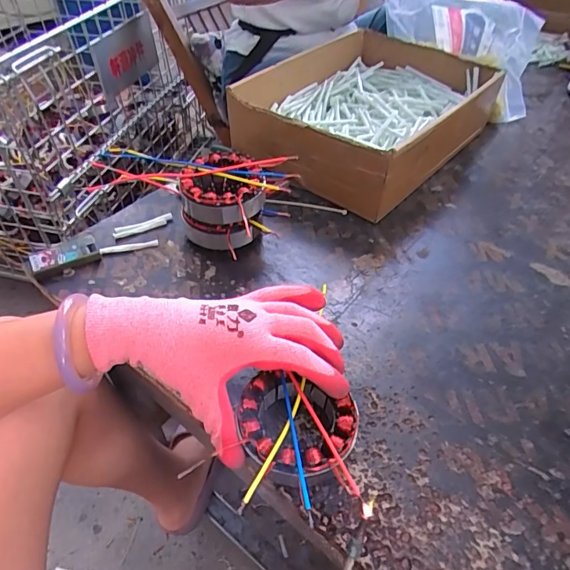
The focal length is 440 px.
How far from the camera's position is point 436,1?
67.8 centimetres

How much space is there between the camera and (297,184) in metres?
0.557

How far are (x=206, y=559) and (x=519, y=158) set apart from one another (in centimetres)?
82.0

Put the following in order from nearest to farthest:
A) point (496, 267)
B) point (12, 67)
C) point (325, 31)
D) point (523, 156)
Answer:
point (496, 267)
point (523, 156)
point (12, 67)
point (325, 31)

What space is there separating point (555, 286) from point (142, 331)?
0.414 m

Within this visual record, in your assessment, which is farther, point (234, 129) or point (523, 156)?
point (523, 156)

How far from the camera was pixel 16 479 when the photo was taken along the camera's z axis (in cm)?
32.5

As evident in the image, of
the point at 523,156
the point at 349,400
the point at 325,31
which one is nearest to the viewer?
the point at 349,400

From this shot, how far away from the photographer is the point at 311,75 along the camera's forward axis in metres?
0.663

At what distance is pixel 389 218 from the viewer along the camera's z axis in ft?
1.748

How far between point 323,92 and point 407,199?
0.231 m

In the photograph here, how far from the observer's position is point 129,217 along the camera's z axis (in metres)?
0.516

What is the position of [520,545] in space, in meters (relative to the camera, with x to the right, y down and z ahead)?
(0.156, 0.172, 0.292)

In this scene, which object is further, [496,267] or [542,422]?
[496,267]

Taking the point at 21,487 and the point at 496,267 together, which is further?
the point at 496,267

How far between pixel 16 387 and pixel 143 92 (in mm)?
1176

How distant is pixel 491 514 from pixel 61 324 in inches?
12.58

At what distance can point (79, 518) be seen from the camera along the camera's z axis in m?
0.798

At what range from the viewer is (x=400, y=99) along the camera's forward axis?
636mm

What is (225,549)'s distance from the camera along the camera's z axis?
774mm

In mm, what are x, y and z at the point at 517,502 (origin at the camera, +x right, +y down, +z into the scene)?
(164, 154, 312)

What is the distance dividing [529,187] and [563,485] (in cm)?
39.9

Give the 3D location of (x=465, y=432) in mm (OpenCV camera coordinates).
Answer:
(142, 116, 348)
